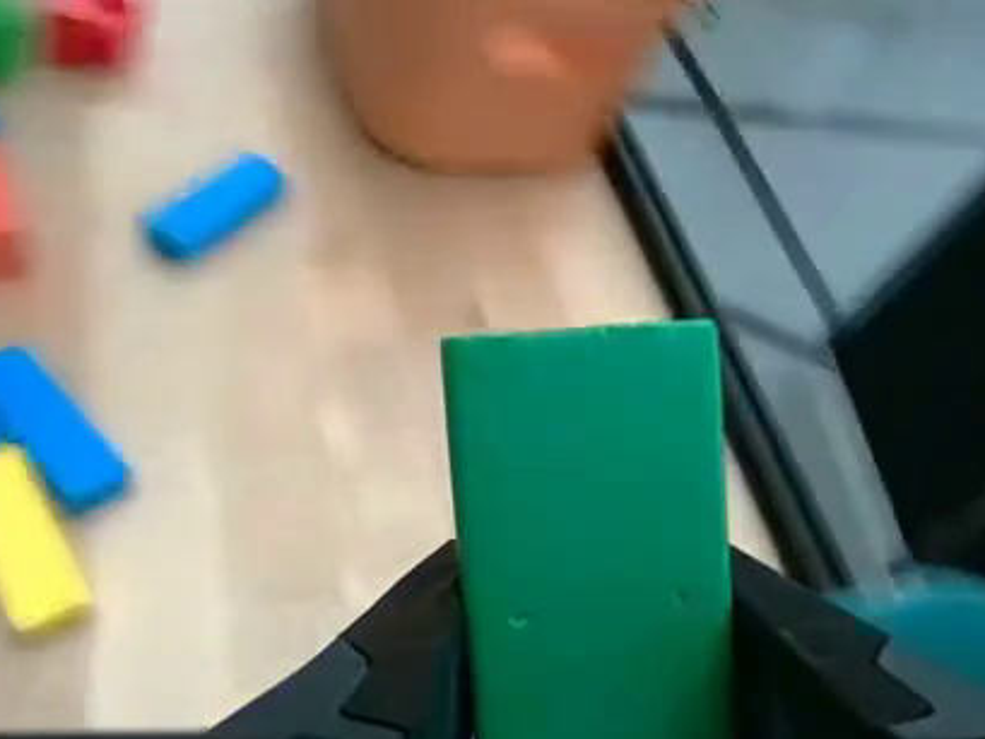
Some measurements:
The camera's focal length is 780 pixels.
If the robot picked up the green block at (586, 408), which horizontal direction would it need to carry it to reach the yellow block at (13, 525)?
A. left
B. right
A
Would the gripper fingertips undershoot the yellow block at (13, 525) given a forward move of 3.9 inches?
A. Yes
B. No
A
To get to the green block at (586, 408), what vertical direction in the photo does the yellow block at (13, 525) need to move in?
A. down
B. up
B
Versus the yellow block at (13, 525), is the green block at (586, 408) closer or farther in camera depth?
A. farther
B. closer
B
